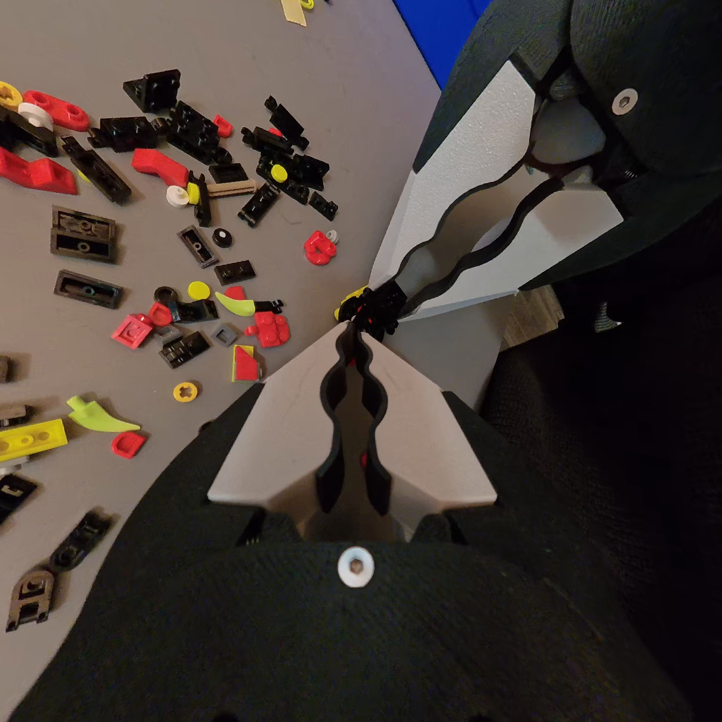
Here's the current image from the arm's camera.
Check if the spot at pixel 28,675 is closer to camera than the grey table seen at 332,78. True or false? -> True.
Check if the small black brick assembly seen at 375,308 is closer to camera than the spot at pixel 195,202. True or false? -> False.
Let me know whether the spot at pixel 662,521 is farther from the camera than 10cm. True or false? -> True.
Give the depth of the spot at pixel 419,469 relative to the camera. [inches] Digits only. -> 2.8
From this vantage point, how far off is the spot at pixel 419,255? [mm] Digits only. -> 233
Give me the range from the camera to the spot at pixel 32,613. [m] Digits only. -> 0.084
